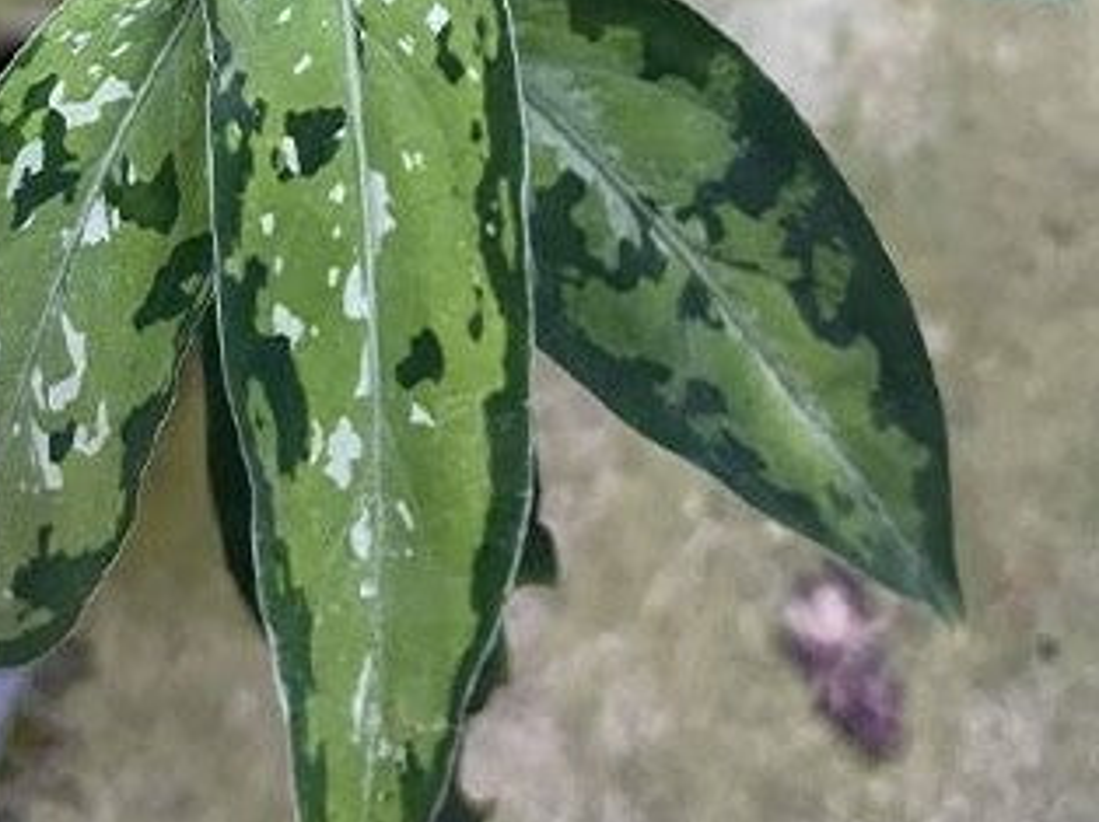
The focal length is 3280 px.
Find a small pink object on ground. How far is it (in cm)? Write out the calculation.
Position in the image: (845, 659)
Edges: (810, 575), (887, 757)
Span in the image = √((887 − 810)² + (757 − 575)²) = 198 px
Physical span ≈ 3.0 cm
Distance = focal length × physical span / span in the image = 3280 × 3.0 / 198 = 49.7 cm
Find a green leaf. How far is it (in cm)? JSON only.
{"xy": [54, 320], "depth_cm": 39.8}
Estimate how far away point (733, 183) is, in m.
0.41
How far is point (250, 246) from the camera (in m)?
0.36
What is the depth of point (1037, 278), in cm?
52.8
